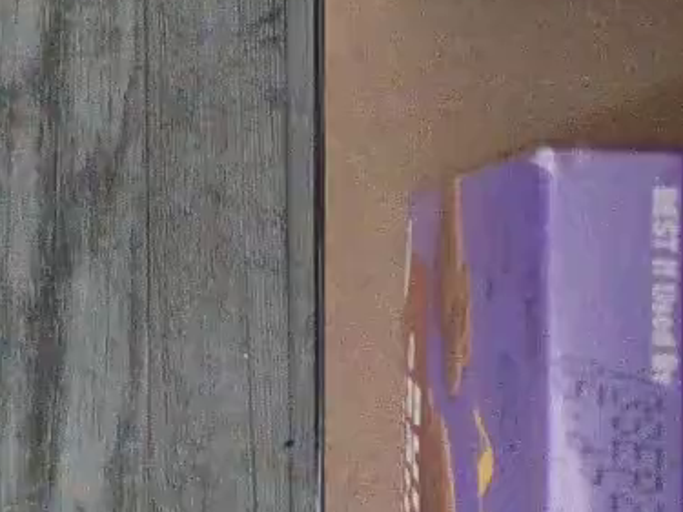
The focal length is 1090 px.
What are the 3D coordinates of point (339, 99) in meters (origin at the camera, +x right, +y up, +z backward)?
(-0.001, 0.044, -0.304)

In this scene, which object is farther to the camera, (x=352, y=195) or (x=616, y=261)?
(x=352, y=195)

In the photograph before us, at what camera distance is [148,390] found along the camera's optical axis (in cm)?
37.6

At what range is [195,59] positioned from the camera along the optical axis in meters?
0.372

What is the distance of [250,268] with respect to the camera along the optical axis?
374 mm

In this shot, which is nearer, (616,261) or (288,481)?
(616,261)

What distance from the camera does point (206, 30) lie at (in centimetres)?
37.2

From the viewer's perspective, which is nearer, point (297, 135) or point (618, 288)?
point (618, 288)

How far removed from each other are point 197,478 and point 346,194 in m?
0.127

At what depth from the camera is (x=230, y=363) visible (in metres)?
0.375

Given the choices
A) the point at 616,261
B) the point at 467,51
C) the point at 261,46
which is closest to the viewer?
the point at 616,261

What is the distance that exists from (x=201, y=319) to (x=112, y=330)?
3.0 cm

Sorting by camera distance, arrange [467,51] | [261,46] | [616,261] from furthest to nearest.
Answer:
[261,46], [467,51], [616,261]

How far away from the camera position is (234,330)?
0.375 metres

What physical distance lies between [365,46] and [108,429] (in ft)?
0.529

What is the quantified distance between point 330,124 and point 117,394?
0.131 metres

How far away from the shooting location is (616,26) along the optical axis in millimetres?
300

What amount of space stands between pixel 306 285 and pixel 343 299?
0.070m

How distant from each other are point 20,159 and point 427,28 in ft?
0.501

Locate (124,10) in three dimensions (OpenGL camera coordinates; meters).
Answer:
(-0.073, 0.083, -0.372)

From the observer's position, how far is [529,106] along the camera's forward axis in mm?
302

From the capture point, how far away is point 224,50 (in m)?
0.372

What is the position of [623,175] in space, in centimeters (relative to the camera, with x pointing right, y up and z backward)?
(2.6, 0.7, -10.1)
